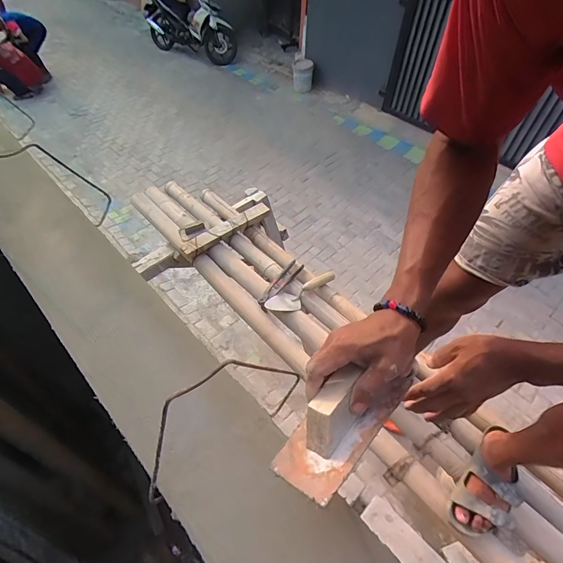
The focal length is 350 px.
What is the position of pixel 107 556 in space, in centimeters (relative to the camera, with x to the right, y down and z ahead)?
(-73.4, 116.1, 149.3)

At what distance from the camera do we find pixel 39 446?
127.3 centimetres

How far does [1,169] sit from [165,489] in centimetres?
56.9

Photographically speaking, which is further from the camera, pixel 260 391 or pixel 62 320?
pixel 260 391

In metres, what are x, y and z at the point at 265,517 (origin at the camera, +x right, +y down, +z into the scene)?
(-0.017, 0.263, 0.393)

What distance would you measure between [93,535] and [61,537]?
0.137 meters

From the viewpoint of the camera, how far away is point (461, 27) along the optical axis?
0.289 metres

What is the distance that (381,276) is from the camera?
2.874m

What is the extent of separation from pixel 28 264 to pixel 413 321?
0.597m

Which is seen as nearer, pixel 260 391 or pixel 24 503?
pixel 24 503

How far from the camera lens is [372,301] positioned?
2763 mm

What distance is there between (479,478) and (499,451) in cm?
8.2

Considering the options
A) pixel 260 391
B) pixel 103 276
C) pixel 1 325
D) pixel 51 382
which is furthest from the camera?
pixel 260 391

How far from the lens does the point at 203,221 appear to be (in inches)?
51.46

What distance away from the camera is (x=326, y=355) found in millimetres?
357

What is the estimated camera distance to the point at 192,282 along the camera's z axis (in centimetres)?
282.6

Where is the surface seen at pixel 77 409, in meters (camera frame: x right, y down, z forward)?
(-0.839, 0.529, 1.453)

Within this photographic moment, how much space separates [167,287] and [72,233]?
2.258 m

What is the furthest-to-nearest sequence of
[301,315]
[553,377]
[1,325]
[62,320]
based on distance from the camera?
[1,325]
[301,315]
[62,320]
[553,377]

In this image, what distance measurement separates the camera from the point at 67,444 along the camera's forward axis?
1.382 metres

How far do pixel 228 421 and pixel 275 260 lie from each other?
84.1cm

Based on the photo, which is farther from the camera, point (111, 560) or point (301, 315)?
point (111, 560)

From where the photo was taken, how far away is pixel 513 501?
2.486ft
